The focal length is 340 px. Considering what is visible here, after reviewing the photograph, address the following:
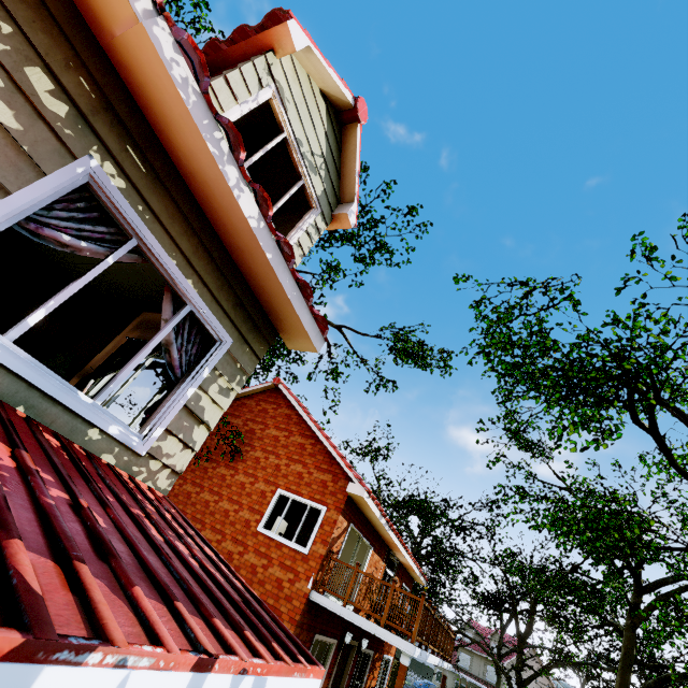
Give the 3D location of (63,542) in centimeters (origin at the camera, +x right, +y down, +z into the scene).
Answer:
(-100, 71, 123)

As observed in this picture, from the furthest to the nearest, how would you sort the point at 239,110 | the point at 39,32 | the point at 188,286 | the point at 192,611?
1. the point at 239,110
2. the point at 188,286
3. the point at 39,32
4. the point at 192,611

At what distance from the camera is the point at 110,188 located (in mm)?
2621

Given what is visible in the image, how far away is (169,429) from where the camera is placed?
326 cm

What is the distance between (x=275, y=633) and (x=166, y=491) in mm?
1835

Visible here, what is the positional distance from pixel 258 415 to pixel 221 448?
1904 mm

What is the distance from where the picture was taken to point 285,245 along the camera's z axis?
12.8 feet

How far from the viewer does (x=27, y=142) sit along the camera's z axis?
2189 mm

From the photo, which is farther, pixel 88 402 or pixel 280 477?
pixel 280 477

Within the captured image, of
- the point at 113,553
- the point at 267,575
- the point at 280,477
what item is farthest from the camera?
the point at 280,477

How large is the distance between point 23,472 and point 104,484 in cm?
81

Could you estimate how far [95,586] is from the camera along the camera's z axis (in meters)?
1.13

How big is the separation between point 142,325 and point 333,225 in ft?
11.5

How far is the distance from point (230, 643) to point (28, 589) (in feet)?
3.05

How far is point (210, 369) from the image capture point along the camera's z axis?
360cm

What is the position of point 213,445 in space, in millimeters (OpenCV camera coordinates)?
(-5381, 4185, 14172)

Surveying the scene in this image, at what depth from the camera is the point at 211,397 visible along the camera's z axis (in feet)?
12.0

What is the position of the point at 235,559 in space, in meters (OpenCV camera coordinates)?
(-3.37, 6.73, 10.73)

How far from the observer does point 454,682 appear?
1777 inches

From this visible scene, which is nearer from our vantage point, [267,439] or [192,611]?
[192,611]

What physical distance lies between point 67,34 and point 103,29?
0.23 m

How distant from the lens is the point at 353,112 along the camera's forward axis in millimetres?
5059

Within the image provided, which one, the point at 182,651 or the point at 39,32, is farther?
the point at 39,32
